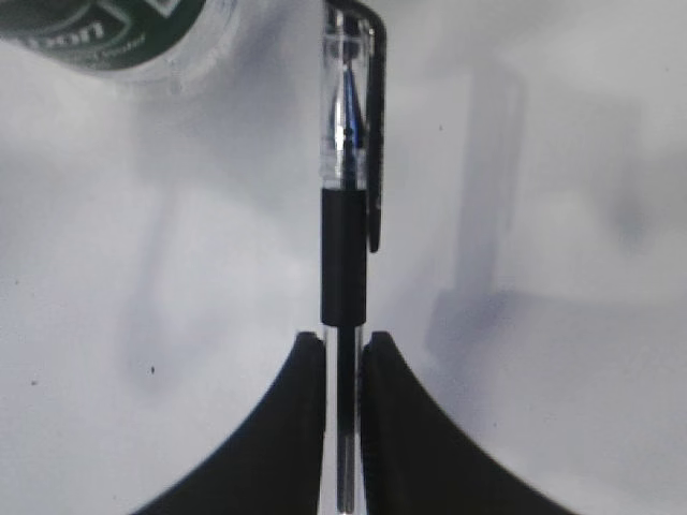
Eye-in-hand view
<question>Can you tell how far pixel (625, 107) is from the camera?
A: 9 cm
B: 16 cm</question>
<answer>B</answer>
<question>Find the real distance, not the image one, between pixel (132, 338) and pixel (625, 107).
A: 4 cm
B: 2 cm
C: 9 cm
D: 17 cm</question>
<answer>D</answer>
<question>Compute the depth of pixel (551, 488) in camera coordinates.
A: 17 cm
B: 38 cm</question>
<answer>A</answer>
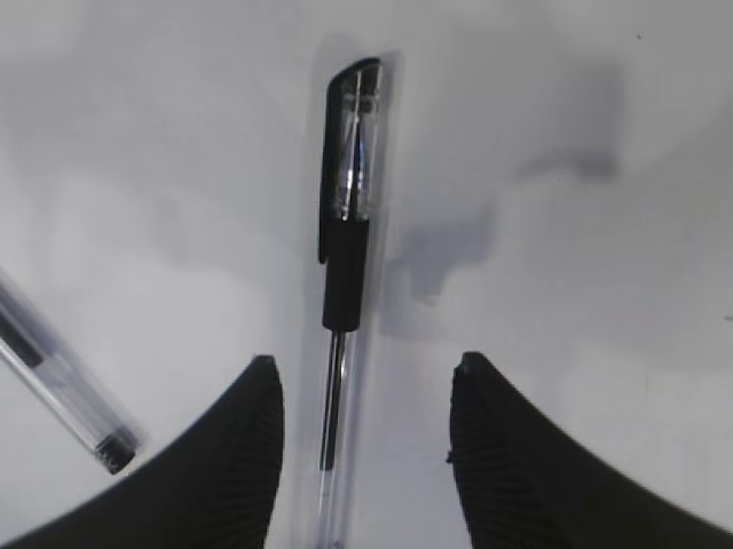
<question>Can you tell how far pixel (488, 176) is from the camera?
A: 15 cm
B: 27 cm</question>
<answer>A</answer>
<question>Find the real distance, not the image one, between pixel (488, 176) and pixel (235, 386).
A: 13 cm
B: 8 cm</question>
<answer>B</answer>
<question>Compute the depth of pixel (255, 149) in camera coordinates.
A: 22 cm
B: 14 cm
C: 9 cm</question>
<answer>B</answer>
